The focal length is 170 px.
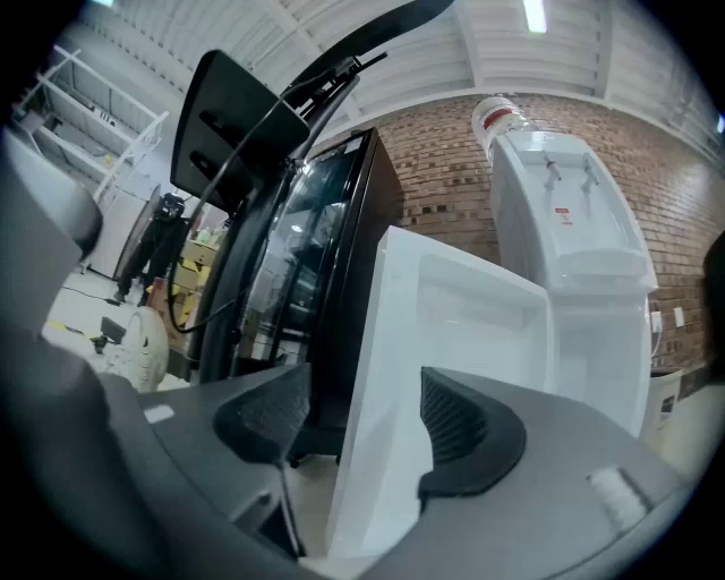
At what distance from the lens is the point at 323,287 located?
0.340 meters

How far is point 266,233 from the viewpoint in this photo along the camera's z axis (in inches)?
11.57

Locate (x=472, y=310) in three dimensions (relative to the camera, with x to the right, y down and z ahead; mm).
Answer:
(104, 23, 145)

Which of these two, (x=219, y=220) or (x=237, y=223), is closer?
(x=237, y=223)

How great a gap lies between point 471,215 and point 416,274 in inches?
29.33

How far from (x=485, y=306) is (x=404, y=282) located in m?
0.092

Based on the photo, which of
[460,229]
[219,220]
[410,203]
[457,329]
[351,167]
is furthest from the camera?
[219,220]

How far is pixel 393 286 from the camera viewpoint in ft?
0.430

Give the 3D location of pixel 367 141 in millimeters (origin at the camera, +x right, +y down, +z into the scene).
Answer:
(15, -511, 495)

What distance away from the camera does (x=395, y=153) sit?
1.020 m

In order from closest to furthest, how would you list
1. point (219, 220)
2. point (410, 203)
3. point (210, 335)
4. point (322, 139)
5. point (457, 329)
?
point (457, 329) < point (210, 335) < point (410, 203) < point (219, 220) < point (322, 139)

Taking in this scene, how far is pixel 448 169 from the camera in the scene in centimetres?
78.5

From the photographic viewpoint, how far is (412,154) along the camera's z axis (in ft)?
3.089

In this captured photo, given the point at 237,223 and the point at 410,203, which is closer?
the point at 237,223

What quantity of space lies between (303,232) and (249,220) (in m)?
0.196

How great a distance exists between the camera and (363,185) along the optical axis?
0.442 meters

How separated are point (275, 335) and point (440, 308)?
0.374 meters

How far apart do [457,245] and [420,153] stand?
0.739 metres

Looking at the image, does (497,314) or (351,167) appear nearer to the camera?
(497,314)

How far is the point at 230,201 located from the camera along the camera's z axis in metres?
0.380

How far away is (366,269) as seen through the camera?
45.8cm

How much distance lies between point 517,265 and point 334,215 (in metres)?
0.457

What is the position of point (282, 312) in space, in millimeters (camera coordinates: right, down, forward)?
(-195, 62, 389)
